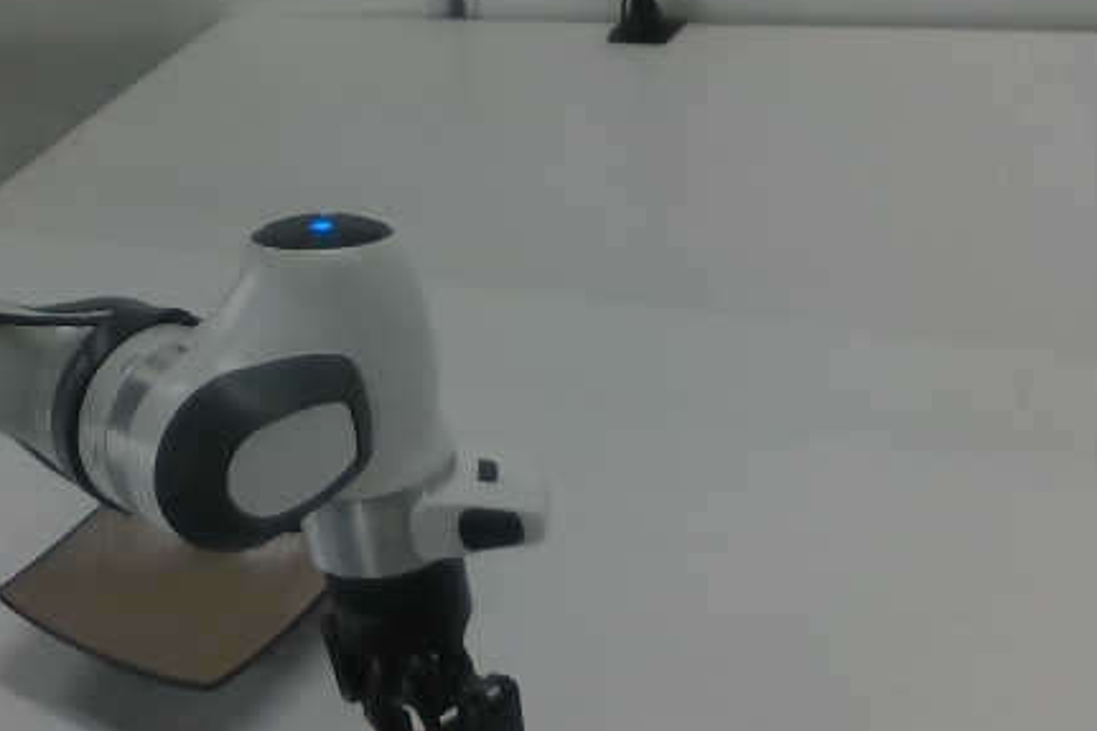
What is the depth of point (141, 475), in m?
0.690
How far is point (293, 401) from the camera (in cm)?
69.1
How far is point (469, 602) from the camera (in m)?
0.820
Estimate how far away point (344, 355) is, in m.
0.720
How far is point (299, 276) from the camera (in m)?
0.711
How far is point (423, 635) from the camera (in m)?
0.798
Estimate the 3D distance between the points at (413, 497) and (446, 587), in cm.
6.5
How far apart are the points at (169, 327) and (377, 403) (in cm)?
10.8
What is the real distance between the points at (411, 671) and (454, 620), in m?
0.045
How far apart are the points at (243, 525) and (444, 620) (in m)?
0.158
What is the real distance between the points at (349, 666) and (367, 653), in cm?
8.9
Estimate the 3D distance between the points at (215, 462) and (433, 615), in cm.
18.2
